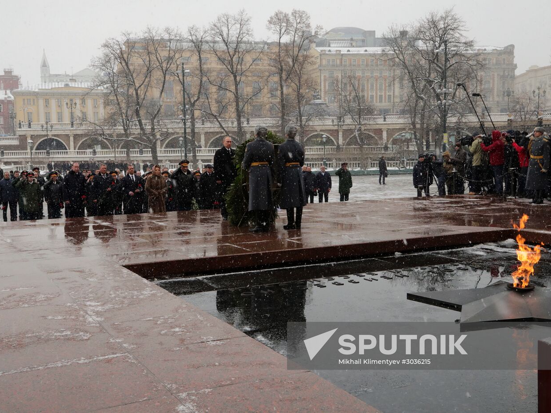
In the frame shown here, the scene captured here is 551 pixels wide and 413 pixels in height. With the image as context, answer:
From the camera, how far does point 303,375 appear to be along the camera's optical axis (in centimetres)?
317

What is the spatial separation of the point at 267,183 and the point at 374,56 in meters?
75.1

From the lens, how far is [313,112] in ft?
187

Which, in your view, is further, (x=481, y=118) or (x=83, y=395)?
(x=481, y=118)

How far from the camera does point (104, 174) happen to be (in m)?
14.3

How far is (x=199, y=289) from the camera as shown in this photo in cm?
597

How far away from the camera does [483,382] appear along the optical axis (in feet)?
11.3

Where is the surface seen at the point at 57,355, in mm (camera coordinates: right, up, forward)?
(-1278, -872, 3543)

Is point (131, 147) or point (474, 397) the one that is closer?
point (474, 397)

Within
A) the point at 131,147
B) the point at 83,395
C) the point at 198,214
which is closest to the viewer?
the point at 83,395

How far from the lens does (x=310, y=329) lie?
14.6ft

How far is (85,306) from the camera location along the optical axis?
4678 mm

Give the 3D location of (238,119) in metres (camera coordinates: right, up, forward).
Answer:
(-2.76, 6.56, 45.96)

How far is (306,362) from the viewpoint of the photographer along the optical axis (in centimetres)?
375

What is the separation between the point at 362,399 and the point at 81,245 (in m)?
5.51

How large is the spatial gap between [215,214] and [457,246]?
5.32 metres

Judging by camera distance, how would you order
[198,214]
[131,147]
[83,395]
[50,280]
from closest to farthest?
[83,395], [50,280], [198,214], [131,147]

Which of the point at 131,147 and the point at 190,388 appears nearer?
the point at 190,388

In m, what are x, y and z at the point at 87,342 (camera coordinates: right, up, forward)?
(-1.17, -0.85, 3.77)

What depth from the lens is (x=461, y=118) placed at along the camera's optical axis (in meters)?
45.7

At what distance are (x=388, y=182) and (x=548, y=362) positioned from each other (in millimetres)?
33020

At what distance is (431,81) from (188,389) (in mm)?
39712

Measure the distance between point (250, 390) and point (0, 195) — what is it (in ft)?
50.9
